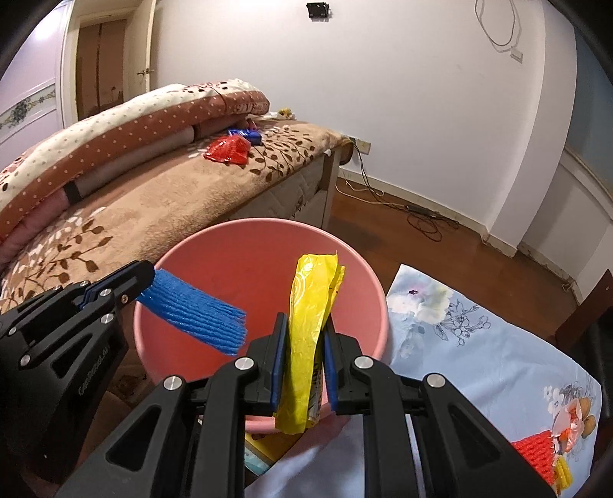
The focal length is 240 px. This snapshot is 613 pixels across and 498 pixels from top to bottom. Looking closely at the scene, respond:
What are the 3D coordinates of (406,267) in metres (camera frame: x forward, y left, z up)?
(0.269, -0.124, -0.008)

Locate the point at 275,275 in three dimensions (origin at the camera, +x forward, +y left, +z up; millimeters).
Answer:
(297, 37, -19)

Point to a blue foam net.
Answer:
[195,310]

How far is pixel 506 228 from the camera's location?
1128mm

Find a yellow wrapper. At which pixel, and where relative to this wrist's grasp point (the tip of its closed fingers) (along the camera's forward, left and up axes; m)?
(310,303), offset (-0.021, -0.002, 0.017)

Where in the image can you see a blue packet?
(247, 135)

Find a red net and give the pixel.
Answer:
(535, 456)

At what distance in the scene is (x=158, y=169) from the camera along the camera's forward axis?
382mm

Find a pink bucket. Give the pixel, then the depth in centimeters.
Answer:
(215,268), 26.9 centimeters

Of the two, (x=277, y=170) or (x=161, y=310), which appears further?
(x=277, y=170)

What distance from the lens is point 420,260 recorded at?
3.552 feet

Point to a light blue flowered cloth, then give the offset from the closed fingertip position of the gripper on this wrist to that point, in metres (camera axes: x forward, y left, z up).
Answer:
[479,345], offset (0.070, -0.195, -0.059)

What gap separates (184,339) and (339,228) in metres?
1.070

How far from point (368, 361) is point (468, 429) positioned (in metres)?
0.045

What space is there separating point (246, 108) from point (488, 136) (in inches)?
55.02

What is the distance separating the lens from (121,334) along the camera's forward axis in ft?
0.254

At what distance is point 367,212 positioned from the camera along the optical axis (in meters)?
1.344

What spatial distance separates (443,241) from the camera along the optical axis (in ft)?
4.006

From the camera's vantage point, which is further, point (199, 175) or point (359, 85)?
point (359, 85)

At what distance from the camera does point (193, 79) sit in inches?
61.32

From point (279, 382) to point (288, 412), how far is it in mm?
19

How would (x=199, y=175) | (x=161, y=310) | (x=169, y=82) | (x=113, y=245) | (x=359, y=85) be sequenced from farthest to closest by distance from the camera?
1. (x=169, y=82)
2. (x=359, y=85)
3. (x=199, y=175)
4. (x=113, y=245)
5. (x=161, y=310)

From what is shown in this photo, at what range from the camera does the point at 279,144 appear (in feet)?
1.806
